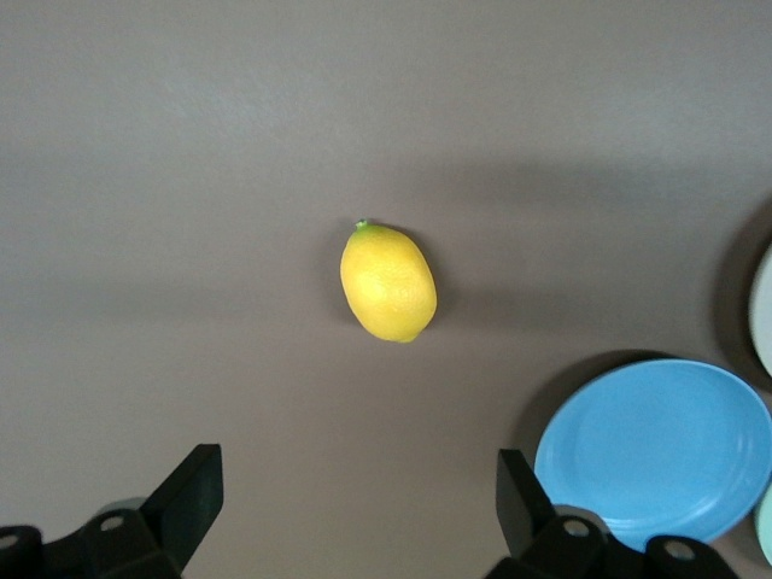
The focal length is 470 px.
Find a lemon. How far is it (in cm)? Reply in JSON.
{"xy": [387, 280], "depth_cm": 31.5}
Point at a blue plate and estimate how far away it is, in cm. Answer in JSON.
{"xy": [660, 446], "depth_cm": 40.6}
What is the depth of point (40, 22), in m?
0.324
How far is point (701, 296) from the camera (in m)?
0.373
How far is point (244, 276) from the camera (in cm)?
37.5
